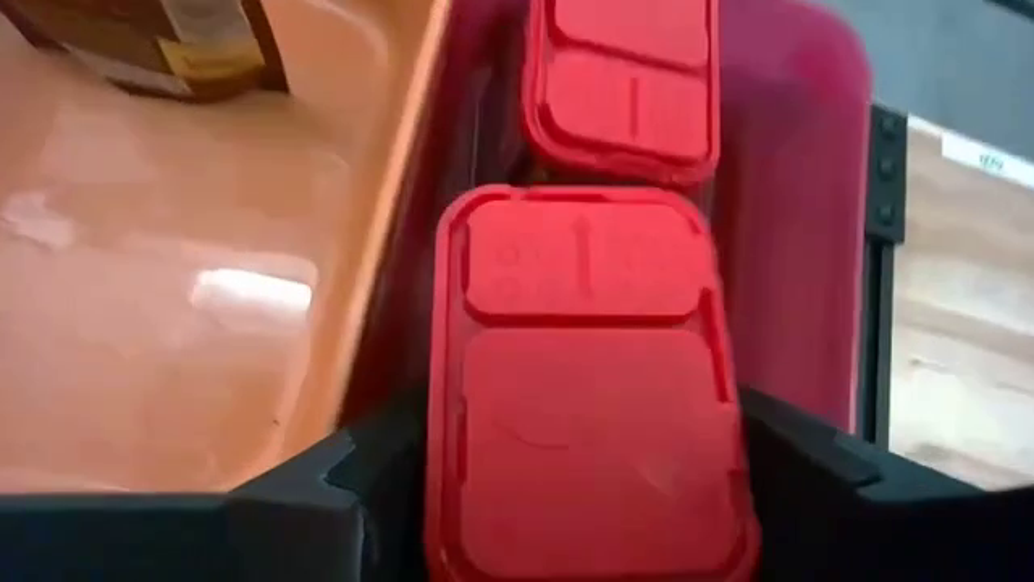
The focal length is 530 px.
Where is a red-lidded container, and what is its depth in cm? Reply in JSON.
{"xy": [590, 490], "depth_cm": 7.2}
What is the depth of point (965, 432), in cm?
23.8
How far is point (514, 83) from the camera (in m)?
0.124
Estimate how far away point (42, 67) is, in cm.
16.1
